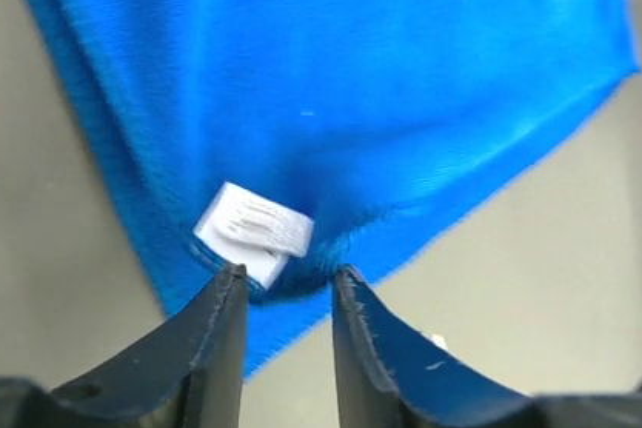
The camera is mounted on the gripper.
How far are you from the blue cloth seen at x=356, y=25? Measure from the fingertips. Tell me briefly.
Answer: The blue cloth seen at x=356, y=25 is located 10.3 centimeters from the end effector's fingertips.
